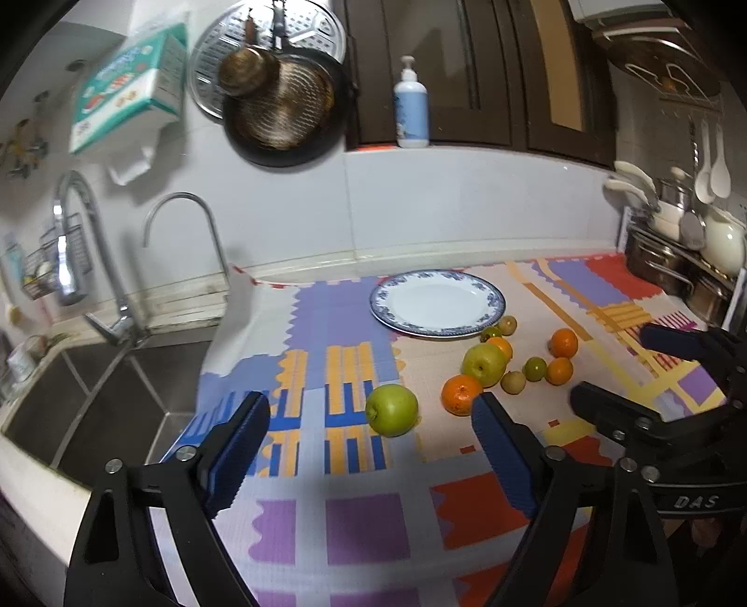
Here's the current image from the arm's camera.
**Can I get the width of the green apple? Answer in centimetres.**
About 4.8 cm.

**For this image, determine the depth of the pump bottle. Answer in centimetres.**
Maybe 40.8 cm.

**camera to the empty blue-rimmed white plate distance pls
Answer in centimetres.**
Looks like 46.0 cm.

